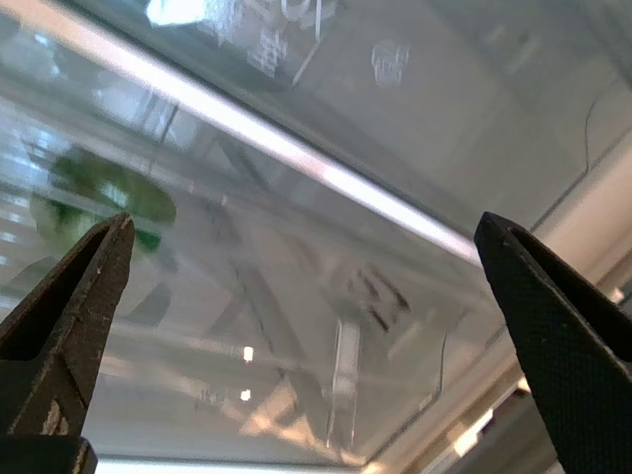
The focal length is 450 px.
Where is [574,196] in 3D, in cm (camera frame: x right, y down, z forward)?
(13.7, -2.2, 25.4)

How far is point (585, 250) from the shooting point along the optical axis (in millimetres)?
261

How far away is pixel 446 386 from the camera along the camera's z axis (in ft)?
0.970

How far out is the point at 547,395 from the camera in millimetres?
96

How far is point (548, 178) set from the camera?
0.245 metres

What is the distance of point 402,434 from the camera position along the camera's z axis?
307mm

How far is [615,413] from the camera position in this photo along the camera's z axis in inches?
3.11

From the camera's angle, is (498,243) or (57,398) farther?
(498,243)

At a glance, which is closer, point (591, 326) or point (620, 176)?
point (591, 326)

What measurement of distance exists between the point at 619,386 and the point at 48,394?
94 millimetres

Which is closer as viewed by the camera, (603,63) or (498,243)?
(498,243)

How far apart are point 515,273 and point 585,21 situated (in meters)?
0.146

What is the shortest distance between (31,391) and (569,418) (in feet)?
0.313

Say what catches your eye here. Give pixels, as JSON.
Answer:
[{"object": "pepper", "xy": [103, 190]}, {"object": "clear drawer wall", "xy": [310, 314]}]

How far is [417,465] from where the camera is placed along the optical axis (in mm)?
297

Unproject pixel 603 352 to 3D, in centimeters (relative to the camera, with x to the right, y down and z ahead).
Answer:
(4.9, 2.0, 8.2)

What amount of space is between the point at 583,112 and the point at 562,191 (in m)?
0.044

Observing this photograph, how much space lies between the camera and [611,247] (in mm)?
257
